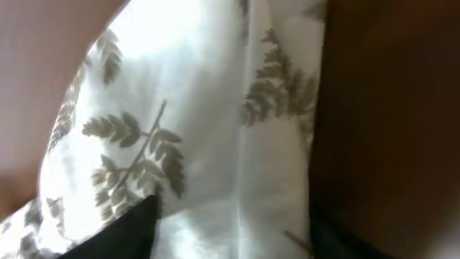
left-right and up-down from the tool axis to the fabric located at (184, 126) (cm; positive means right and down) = -1.6, -3.5
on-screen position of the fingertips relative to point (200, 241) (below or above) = above
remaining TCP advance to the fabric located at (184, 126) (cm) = 0.8
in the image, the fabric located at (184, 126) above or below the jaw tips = above
